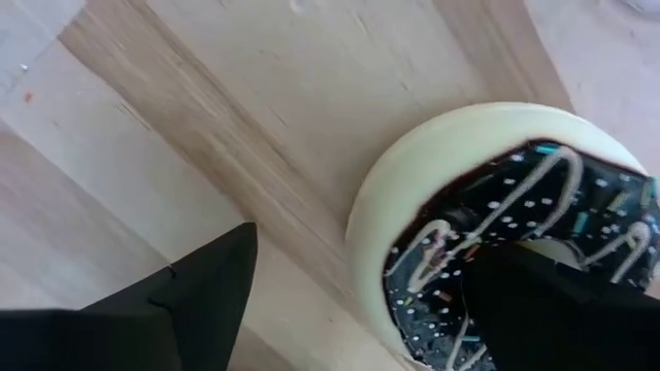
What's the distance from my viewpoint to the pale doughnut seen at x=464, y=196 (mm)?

approx. 74 millimetres

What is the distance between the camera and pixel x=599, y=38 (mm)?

approx. 88 millimetres

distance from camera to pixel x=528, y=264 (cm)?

approx. 7.4 centimetres

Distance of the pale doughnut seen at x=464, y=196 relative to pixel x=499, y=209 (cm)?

approx. 0.9 centimetres

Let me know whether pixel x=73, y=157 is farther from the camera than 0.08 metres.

yes

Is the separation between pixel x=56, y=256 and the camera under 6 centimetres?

no

